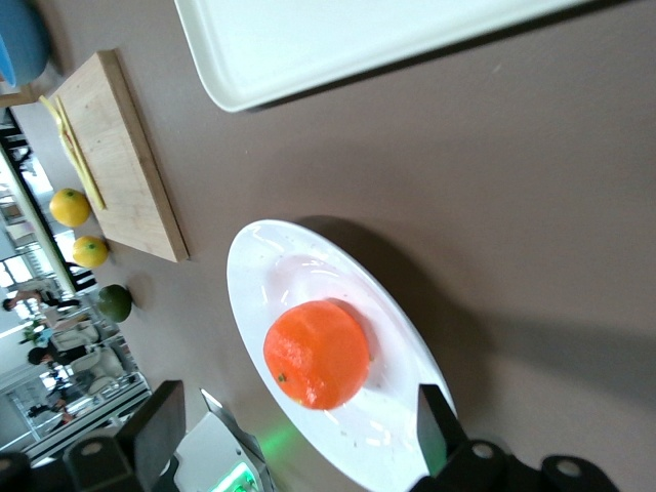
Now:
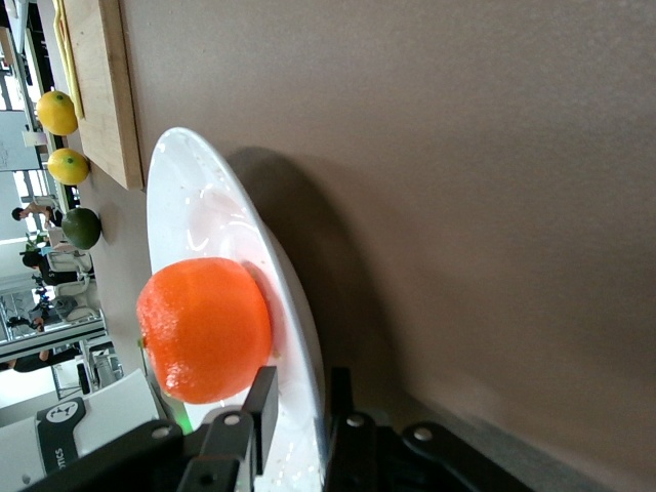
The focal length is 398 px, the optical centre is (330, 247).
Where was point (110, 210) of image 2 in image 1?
[140, 281]
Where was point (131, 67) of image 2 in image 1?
[160, 163]
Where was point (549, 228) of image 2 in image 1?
[539, 243]
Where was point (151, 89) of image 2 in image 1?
[188, 180]
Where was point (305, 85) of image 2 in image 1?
[354, 175]
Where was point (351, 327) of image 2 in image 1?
[424, 324]
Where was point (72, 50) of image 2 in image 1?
[83, 155]
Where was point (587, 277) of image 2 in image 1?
[566, 264]
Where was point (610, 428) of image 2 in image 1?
[599, 338]
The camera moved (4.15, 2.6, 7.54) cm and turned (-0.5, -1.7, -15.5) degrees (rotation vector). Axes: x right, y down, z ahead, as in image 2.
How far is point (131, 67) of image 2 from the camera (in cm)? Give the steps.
Match in image 1: (160, 163)
Lens distortion: small
Without the rotation = (160, 163) rotated by (0.5, 1.7, 15.5) degrees = (202, 120)
Shift in x = 202 − 131 = 71 px
Pixels from centre = 202 − 330 = -128 px
Depth = (focal length × move right − pixels from centre × move ahead) ÷ shift = (398 × 4.15 − (-128) × 7.54) ÷ 71 = (1651.7 − (-965.12)) ÷ 71 = 2616.82 ÷ 71 = 36.9 cm
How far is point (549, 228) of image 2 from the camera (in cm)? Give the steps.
Match in image 1: (539, 243)
Lens distortion: small
Without the rotation = (539, 243) rotated by (0.5, 1.7, 15.5) degrees = (548, 298)
Shift in y = 298 − 228 = 70 px
Pixels from centre = 298 − 247 = 51 px
Depth = (focal length × move down − pixels from centre × move ahead) ÷ shift = (398 × 2.6 − 51 × 7.54) ÷ 70 = (1034.8 − 384.54) ÷ 70 = 650.26 ÷ 70 = 9.3 cm
